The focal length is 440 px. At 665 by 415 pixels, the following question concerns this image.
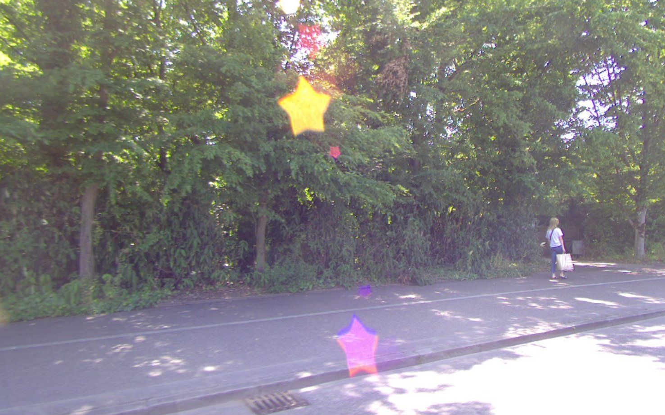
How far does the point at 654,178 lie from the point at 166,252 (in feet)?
57.4

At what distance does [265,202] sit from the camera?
33.4 ft

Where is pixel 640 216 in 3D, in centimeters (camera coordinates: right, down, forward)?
(1245, 35, 1740)

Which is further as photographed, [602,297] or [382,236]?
[382,236]

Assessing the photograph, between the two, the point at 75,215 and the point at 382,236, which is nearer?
the point at 75,215

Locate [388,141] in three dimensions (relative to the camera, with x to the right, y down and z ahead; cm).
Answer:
(115, -129, 904)

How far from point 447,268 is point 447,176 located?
2449 mm

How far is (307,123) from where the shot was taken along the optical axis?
8.99m

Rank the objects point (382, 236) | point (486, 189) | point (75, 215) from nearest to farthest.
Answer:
point (75, 215) < point (382, 236) < point (486, 189)

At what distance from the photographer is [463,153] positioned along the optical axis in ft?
54.0

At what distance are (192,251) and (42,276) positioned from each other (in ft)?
9.39

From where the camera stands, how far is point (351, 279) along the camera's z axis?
10.1m

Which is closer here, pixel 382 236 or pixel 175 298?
pixel 175 298

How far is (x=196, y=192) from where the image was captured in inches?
326

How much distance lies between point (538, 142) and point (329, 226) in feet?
26.4

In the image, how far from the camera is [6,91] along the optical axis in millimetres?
7782

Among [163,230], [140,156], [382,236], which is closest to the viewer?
[140,156]

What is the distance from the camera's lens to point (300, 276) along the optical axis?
32.2ft

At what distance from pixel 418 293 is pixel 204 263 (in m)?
4.52

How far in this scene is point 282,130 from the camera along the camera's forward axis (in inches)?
359

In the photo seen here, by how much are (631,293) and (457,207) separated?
5829mm

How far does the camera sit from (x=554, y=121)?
14.6 meters

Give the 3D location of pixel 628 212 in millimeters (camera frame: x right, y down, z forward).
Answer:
(14426, 220, 21025)
